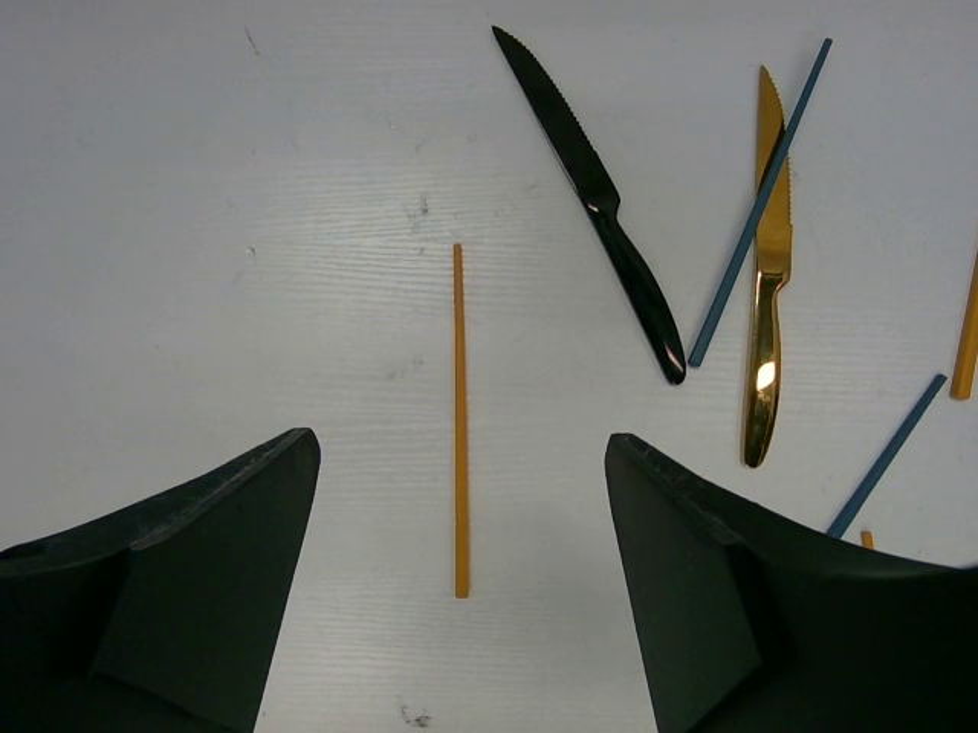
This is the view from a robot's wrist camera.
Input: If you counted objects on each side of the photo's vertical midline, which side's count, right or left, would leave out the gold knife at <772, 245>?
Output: left
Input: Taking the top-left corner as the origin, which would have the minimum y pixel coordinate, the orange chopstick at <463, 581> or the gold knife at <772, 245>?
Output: the gold knife
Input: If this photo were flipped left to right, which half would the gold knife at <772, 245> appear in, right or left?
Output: left
